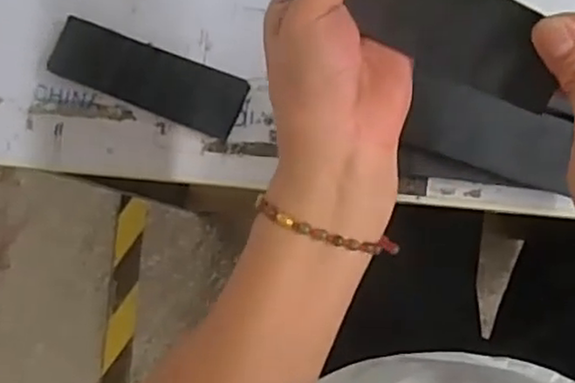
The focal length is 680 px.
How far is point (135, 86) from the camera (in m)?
0.50
